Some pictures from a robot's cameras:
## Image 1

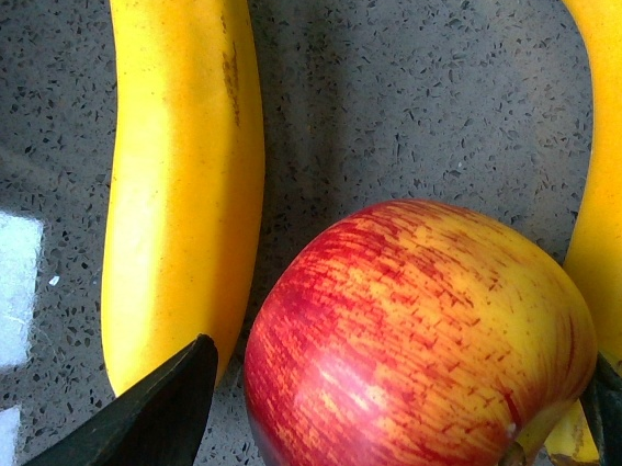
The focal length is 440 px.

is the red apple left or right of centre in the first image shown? right
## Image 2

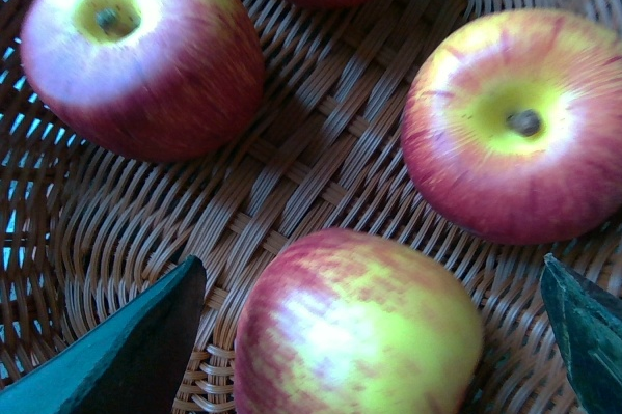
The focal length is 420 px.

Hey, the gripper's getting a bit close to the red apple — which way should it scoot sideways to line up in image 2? right
